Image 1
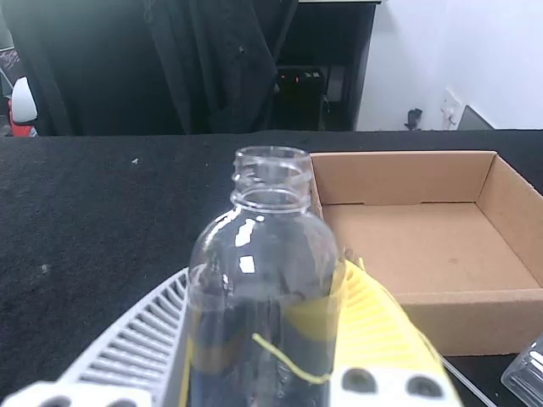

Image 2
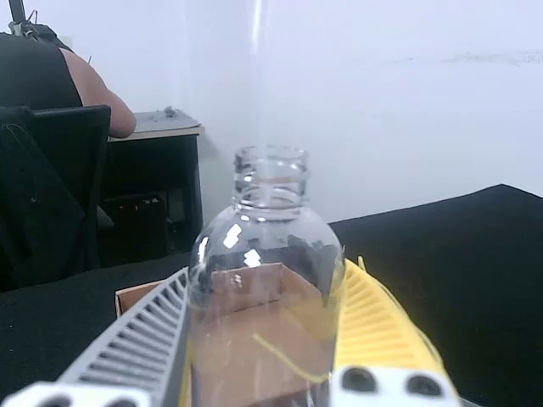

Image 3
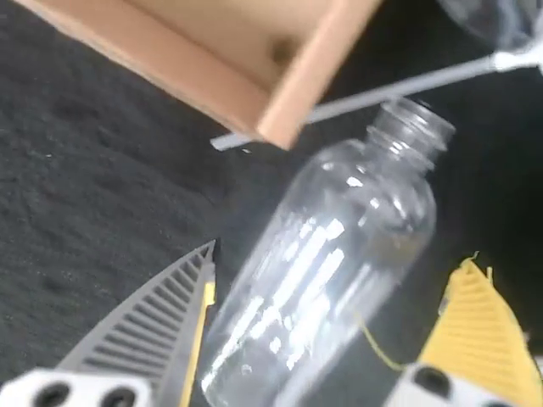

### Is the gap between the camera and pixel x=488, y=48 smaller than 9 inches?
yes

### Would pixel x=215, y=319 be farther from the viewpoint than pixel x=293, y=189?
yes

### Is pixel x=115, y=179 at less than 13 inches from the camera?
yes

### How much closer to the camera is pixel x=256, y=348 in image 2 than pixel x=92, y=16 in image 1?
21.8 inches

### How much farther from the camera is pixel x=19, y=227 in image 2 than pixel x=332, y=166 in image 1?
6.9 inches

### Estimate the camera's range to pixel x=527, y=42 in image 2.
28.2 inches

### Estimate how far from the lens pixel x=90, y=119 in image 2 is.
27.8 inches

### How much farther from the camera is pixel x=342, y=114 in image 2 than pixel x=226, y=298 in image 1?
43.7 inches

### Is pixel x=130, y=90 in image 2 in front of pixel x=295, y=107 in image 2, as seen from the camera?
no

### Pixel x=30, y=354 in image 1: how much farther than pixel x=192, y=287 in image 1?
8.3 inches

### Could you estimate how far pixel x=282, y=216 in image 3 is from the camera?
6.0 inches

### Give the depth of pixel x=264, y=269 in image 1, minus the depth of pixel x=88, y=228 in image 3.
-3.1 inches

